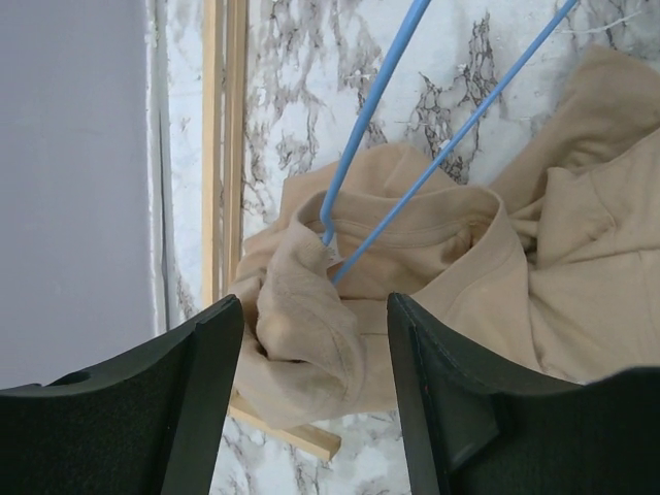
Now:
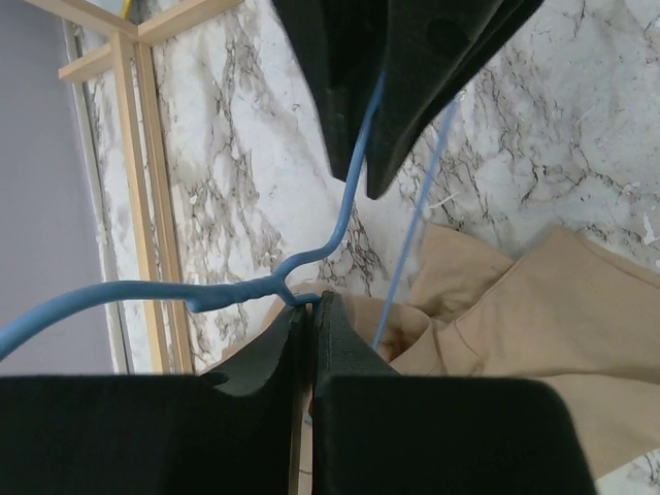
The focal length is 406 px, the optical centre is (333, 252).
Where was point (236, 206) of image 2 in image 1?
[330, 9]
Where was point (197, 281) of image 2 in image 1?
[263, 97]
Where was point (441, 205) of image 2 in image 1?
[607, 30]
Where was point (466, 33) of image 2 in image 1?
moved
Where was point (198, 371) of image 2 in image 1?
[246, 202]
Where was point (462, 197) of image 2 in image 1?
[639, 21]
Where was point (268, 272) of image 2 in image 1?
[355, 96]
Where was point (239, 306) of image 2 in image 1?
[310, 131]
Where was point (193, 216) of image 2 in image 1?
[272, 16]
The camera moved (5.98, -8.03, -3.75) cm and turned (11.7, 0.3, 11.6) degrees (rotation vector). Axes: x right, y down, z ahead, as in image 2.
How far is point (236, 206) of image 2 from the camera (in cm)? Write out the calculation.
Same point in image 1: (330, 9)
Lens distortion: small
With the camera's turn undone = (330, 9) rotated by (-11.7, -0.3, -11.6) degrees = (292, 115)
Parallax in y = 115 − 206 = -91 px
Pixels from centre = 115 − 252 = -137 px
Depth = (focal length × move down − pixels from centre × move ahead) / parallax = (406 × (-8.03) − (-137) × (-3.75)) / (-91) = (-3260.18 − 513.75) / (-91) = -3773.93 / (-91) = 41.5 cm
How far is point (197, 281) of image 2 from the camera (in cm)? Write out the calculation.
Same point in image 1: (263, 97)
Lens distortion: small
With the camera's turn undone = (263, 97) rotated by (-11.7, -0.3, -11.6) degrees = (244, 202)
Parallax in y = 202 − 281 = -79 px
Pixels from centre = 202 − 252 = -50 px
Depth = (focal length × move down − pixels from centre × move ahead) / parallax = (406 × (-8.03) − (-50) × (-3.75)) / (-79) = (-3260.18 − 187.5) / (-79) = -3447.68 / (-79) = 43.6 cm
